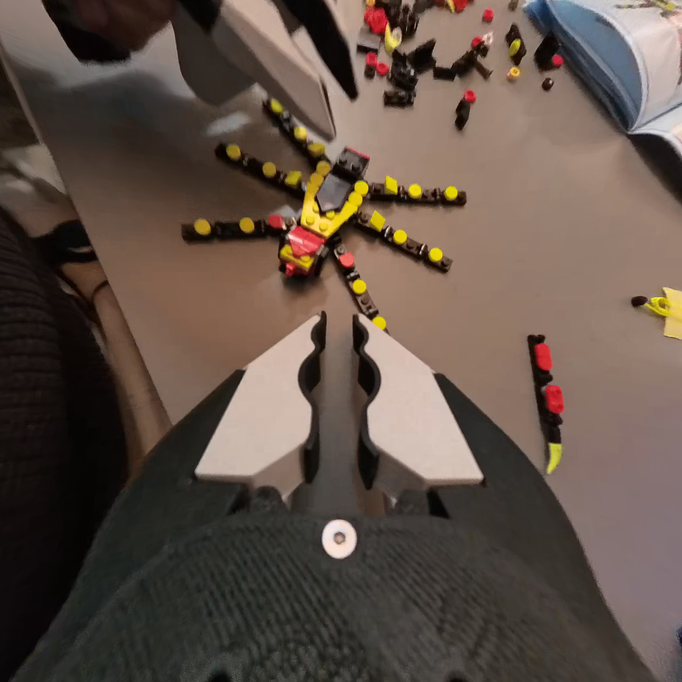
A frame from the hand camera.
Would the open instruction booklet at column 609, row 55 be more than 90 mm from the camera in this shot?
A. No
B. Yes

B

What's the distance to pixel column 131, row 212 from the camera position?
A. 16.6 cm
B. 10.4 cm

A

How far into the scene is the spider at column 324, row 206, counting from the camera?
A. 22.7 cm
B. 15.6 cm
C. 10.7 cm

B

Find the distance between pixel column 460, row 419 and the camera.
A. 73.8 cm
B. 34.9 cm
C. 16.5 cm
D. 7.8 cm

D

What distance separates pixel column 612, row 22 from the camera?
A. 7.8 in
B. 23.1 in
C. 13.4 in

A

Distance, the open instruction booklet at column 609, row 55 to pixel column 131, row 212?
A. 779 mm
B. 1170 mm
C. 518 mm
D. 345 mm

D

